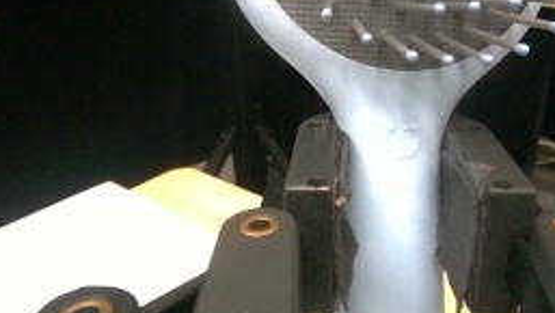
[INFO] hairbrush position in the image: x=394, y=184
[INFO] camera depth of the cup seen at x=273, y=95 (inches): not in the image
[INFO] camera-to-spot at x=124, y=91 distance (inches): 49.2
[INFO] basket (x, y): not in frame
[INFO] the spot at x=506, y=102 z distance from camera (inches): 62.7
